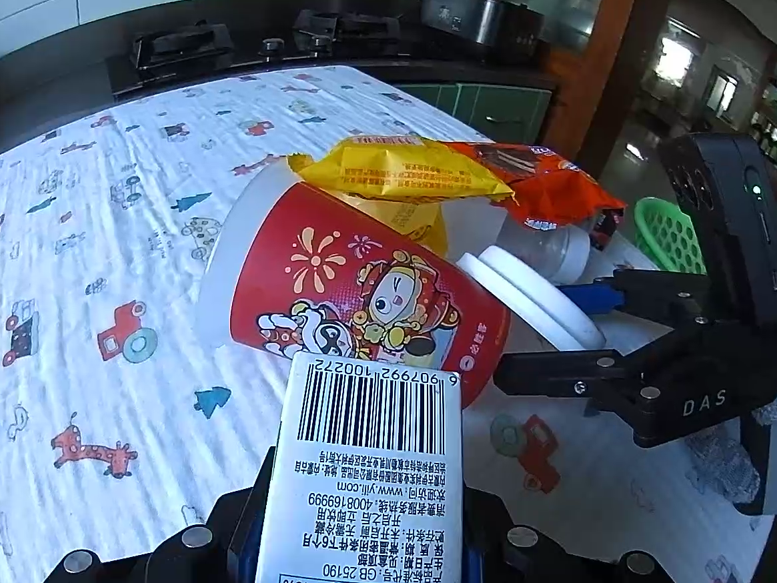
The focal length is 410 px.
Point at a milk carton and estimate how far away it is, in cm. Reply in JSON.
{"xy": [364, 524], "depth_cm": 8.1}
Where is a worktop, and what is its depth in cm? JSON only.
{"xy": [24, 257], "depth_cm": 22.9}
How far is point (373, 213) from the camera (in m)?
0.193
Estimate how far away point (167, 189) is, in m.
0.287
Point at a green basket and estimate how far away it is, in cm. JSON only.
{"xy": [667, 234], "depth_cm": 48.7}
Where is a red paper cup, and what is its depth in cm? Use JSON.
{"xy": [357, 297], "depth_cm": 14.8}
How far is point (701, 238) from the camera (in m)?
0.142
